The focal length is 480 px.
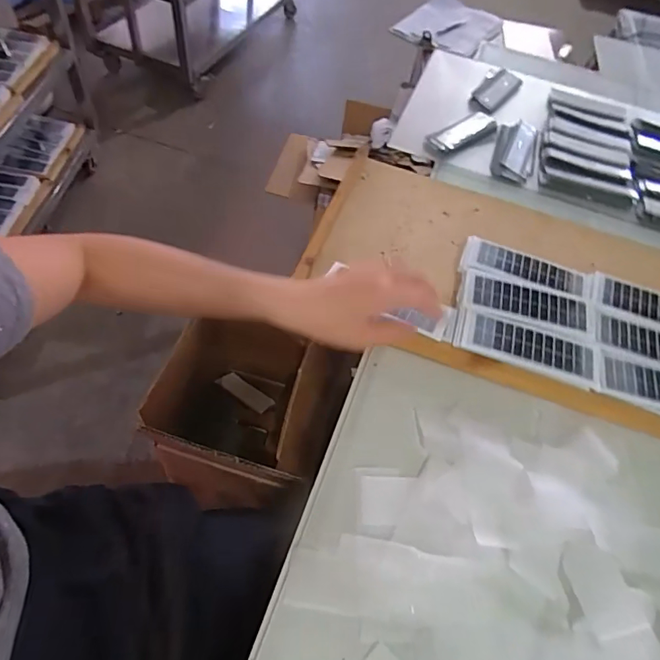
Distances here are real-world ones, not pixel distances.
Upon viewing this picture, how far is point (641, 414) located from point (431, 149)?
477 mm

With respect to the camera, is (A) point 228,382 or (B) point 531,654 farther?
(A) point 228,382

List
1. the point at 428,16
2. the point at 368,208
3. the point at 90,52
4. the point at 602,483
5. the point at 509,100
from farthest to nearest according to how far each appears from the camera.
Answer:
the point at 90,52 → the point at 428,16 → the point at 509,100 → the point at 368,208 → the point at 602,483

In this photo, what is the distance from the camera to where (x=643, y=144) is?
2.751 ft

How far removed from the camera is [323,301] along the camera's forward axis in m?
0.415

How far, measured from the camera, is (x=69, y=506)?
486 mm

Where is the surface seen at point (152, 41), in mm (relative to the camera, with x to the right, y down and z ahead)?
(-881, -1430, 2375)

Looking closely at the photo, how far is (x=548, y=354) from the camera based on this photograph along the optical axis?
1.654 ft

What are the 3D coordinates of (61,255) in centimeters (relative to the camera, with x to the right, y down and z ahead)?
(-21.3, -5.9, 38.0)

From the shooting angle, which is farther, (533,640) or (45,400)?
(45,400)

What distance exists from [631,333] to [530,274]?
0.415 ft

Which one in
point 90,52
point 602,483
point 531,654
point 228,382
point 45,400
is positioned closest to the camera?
point 531,654

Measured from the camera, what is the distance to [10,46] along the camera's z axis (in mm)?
1408

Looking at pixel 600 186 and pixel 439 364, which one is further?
pixel 600 186

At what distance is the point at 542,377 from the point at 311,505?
282 millimetres

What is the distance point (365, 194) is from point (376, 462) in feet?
1.295

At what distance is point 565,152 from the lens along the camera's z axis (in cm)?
77.7

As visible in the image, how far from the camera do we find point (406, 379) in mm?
511

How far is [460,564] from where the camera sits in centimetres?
39.1

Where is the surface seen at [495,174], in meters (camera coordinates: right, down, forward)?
(0.252, -0.236, 0.730)

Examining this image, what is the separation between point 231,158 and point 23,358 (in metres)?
0.994

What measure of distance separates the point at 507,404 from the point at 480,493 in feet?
0.386

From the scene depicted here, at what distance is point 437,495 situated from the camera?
0.431 metres
